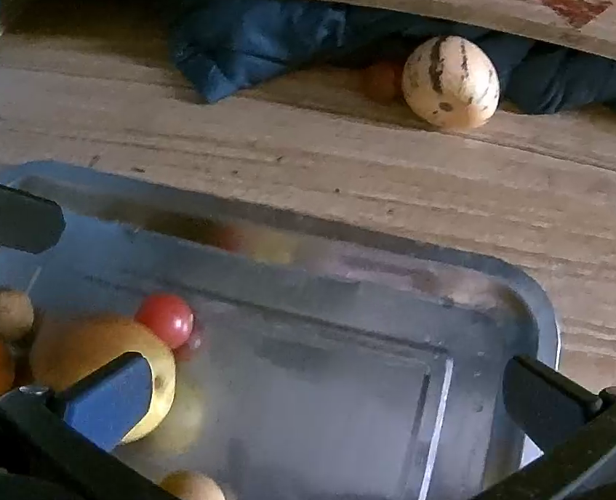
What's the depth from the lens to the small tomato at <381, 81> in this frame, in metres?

The camera is 0.288 metres from the small tomato at <381, 81>.

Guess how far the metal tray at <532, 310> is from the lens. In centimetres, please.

Depth: 22.3 centimetres.

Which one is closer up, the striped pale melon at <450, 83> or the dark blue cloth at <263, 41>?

The closer one is the striped pale melon.

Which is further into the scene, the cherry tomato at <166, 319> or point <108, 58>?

I'd go with point <108, 58>.

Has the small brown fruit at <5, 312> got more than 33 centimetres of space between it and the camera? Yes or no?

No

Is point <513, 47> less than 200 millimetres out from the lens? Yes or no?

No

